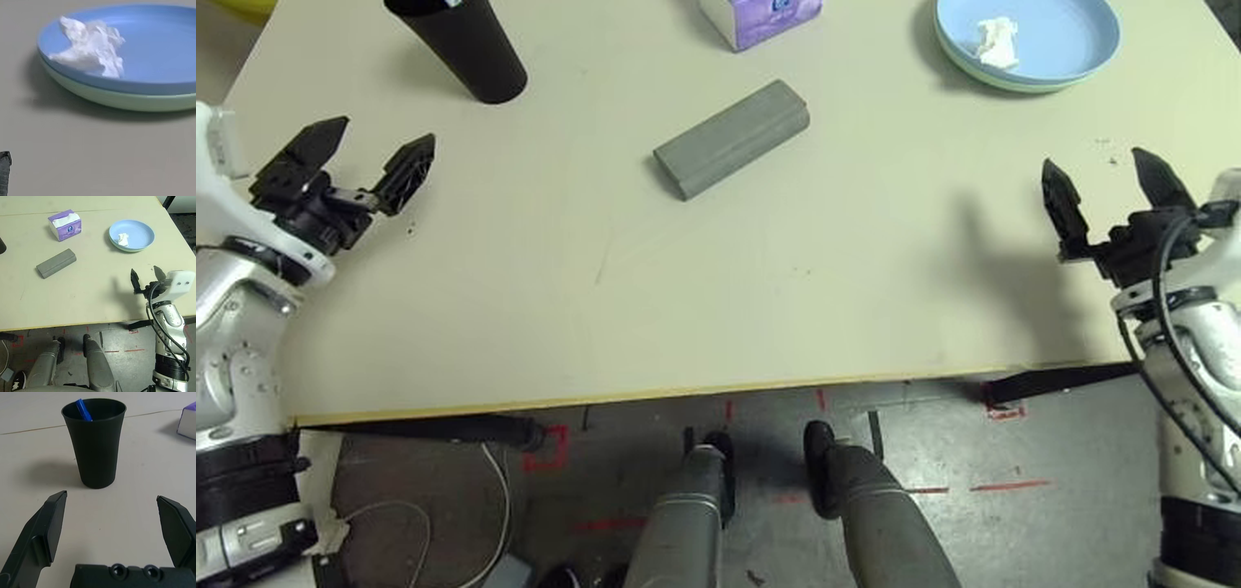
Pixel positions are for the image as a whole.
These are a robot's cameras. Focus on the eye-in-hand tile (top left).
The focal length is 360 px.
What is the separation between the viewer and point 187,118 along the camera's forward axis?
272 millimetres

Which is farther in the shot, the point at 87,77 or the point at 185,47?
the point at 185,47

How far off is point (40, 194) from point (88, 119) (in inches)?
3.22

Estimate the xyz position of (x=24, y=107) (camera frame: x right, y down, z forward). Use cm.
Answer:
(-5.9, 0.8, 28.6)

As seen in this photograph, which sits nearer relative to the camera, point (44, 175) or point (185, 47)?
point (44, 175)

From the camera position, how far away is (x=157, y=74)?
316 millimetres

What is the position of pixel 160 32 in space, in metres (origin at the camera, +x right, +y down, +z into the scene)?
(0.065, -0.067, 0.382)

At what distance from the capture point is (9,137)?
0.824 feet

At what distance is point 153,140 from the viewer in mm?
251

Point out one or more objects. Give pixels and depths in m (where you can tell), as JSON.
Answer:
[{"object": "crumpled tissue", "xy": [91, 43]}, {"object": "green plate", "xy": [162, 98], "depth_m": 0.249}]

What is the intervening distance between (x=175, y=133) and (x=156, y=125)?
0.051ft

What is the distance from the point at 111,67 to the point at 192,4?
236 millimetres

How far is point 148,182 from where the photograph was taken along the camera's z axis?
0.712 ft

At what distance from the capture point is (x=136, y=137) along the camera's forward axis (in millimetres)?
253

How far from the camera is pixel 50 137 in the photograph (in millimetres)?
253

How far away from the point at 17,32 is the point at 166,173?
10.08 inches

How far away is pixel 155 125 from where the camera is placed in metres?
0.265
